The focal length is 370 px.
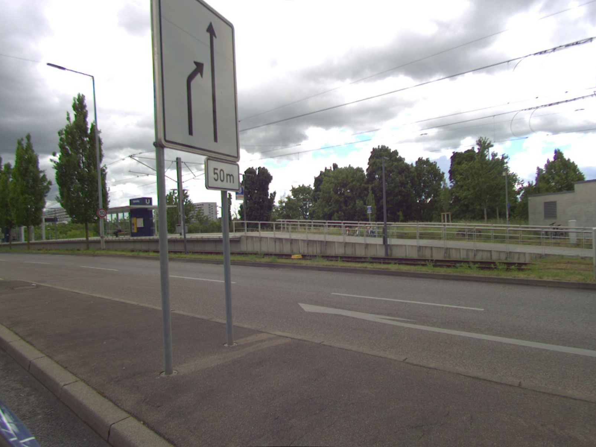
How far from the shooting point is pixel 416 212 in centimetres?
4692

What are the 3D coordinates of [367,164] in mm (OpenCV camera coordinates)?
(8829, -7280, 47645)

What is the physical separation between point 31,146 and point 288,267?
31332 mm

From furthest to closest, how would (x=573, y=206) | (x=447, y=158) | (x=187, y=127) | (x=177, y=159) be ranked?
(x=447, y=158) > (x=177, y=159) > (x=573, y=206) > (x=187, y=127)

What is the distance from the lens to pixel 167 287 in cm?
972

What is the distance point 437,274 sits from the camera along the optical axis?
1006 centimetres

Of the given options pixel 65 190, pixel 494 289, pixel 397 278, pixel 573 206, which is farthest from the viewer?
pixel 573 206

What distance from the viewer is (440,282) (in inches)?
368

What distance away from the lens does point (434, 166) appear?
47.5m

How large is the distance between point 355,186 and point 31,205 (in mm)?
32119

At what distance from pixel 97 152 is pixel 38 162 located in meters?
11.5

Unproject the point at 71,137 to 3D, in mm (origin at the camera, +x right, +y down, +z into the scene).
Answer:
(-15315, -5651, 24838)

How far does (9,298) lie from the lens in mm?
7485

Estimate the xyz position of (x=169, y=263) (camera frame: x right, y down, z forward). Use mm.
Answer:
(-5737, 1735, 16509)

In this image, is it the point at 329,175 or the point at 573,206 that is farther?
the point at 329,175

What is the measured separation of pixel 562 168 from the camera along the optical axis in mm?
40915

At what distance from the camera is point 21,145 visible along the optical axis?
32.0m

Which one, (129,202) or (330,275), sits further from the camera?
(129,202)

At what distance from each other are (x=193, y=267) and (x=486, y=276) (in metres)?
10.2

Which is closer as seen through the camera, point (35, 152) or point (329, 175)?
point (35, 152)

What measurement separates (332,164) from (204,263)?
3790 cm

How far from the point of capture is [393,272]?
10777 mm

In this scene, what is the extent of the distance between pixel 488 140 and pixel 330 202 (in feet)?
68.0
